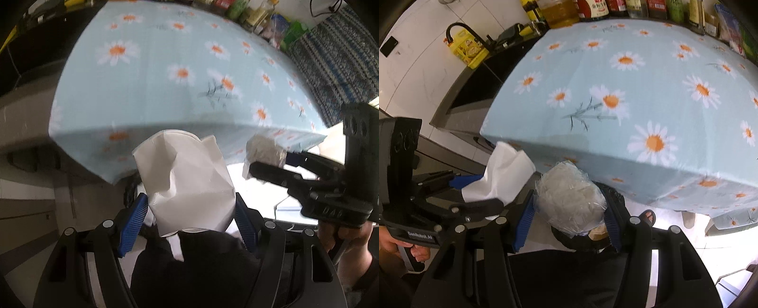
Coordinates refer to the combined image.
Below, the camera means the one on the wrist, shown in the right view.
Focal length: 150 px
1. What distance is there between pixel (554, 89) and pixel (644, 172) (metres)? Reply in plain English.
They're about 0.177 meters apart.
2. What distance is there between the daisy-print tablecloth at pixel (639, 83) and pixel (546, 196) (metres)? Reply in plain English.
They're about 0.182 meters apart.
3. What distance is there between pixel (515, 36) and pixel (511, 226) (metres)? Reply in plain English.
They're about 0.682 meters apart.
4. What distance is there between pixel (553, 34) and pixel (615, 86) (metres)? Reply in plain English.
They're about 0.329 meters apart.
